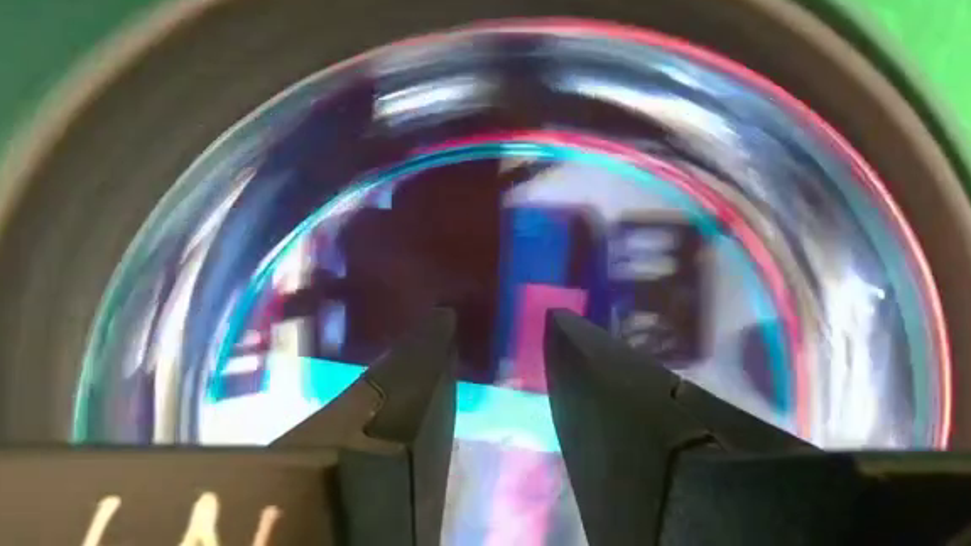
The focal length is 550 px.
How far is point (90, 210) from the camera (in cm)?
10.4
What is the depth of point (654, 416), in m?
0.06
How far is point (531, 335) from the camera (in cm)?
10.8
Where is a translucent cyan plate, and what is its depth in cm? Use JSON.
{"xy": [522, 166], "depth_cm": 10.8}
